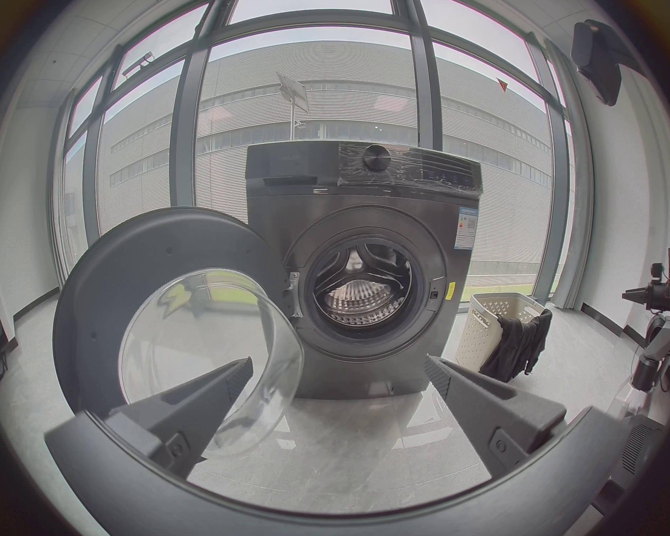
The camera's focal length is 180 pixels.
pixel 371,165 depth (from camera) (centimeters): 36.0
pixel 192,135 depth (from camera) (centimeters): 82.0
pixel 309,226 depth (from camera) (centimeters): 41.1
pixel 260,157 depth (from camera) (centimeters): 35.4
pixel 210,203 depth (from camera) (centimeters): 100.8
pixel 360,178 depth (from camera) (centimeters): 36.8
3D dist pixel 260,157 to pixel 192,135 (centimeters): 106.7
